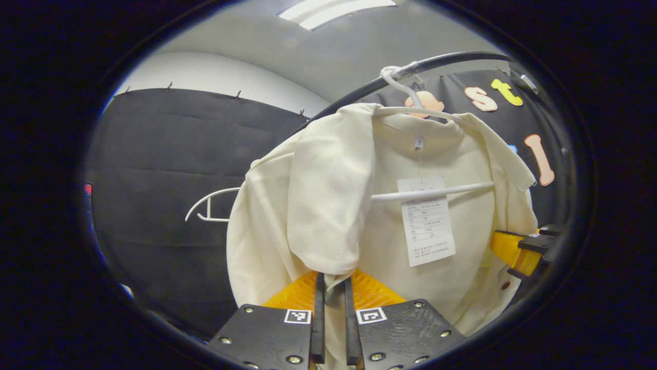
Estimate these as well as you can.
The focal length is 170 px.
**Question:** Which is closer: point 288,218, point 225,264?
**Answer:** When point 288,218 and point 225,264 are compared by distance to the camera, the closer is point 288,218.

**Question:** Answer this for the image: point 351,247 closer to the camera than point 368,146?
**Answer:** Yes

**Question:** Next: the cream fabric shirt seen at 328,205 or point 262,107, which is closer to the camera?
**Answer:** Between point 262,107 and the cream fabric shirt seen at 328,205, the nearer to the camera turns out to be the cream fabric shirt seen at 328,205.

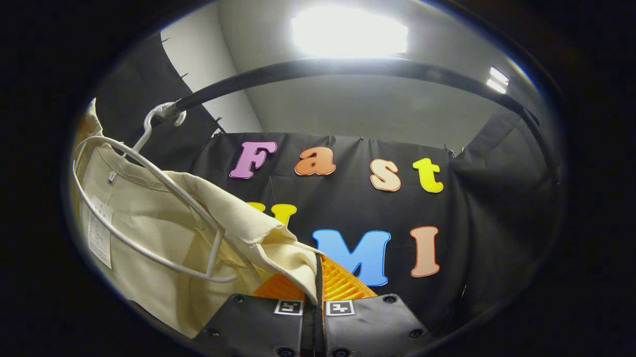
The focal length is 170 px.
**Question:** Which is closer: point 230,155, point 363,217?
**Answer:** When point 230,155 and point 363,217 are compared by distance to the camera, the closer is point 363,217.

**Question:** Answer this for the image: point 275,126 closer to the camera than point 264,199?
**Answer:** No

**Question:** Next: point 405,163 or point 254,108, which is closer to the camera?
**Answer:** Between point 254,108 and point 405,163, the nearer to the camera turns out to be point 405,163.

